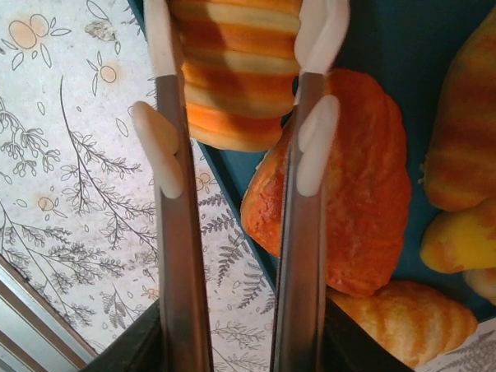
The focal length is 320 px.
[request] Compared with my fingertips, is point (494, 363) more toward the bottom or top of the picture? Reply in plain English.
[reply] Point (494, 363) is nearer the bottom of the picture than the fingertips.
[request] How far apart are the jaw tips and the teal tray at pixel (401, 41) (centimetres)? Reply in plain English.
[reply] Straight-line range from the fingertips to the teal tray at pixel (401, 41): 16.5 centimetres.
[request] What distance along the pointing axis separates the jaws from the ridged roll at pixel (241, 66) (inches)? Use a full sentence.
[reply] The approach depth from the fingertips to the ridged roll at pixel (241, 66) is about 2.7 inches.
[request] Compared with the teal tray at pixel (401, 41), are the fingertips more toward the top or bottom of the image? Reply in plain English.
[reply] The fingertips are closer to the bottom edge than the teal tray at pixel (401, 41).
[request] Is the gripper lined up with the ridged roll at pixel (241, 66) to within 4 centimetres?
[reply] No
